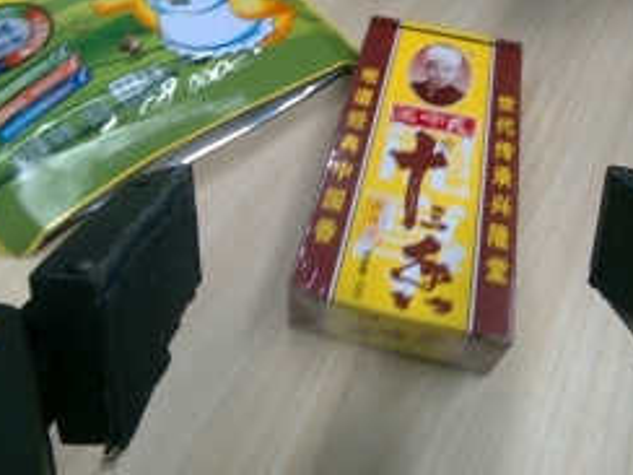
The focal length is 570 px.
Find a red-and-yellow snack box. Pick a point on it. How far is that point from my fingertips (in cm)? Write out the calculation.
Where the fingertips would meet: at (395, 201), depth ≈ 11.4 cm
Red-and-yellow snack box: at (403, 276), depth ≈ 14.8 cm
Forward = object depth - fingertip depth = 14.8 - 11.4 = 3.4 cm
Right of the fingertips ≈ 0.5 cm
Down from the fingertips ≈ 2.2 cm
Straight-line distance = √(forward² + right² + down²) = √(3.4² + 0.5² + 2.2²) = 4.1 cm
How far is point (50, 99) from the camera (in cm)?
18.1
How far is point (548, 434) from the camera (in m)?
0.15
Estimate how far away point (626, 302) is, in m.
0.09
